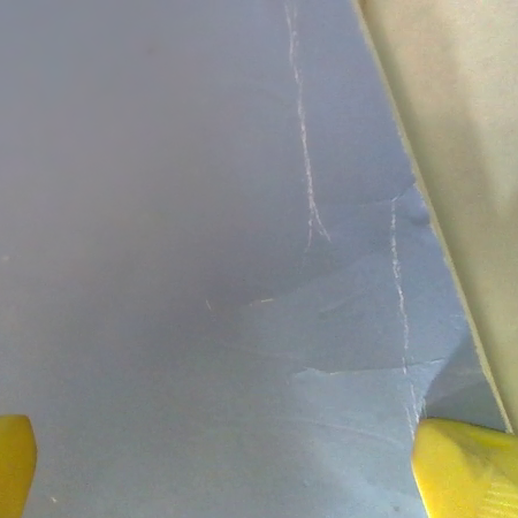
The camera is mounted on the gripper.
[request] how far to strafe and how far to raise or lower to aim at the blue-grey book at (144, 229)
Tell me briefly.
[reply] Correction is 1.9 centimeters left and 3.6 centimeters up.
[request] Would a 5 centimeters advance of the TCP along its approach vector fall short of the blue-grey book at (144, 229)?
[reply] no
